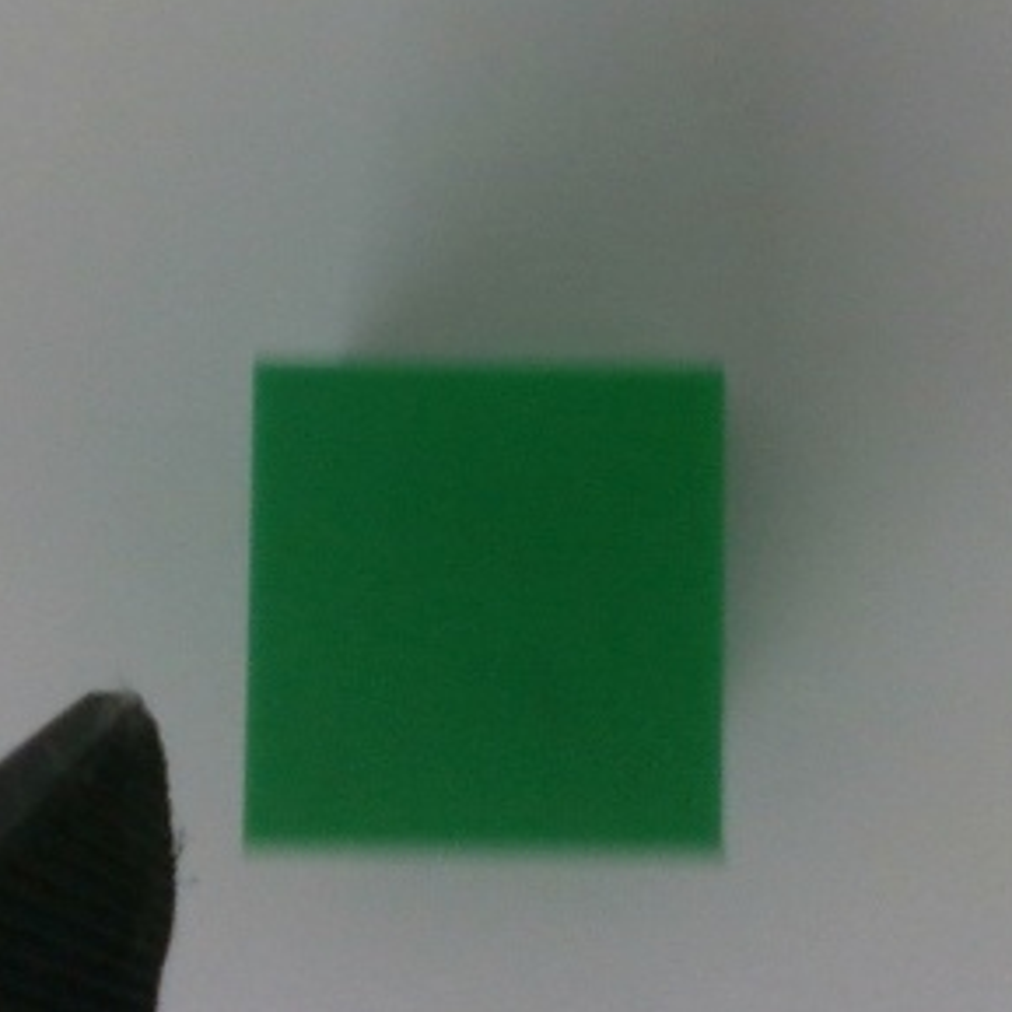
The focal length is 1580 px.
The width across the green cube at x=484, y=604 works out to 54 mm.
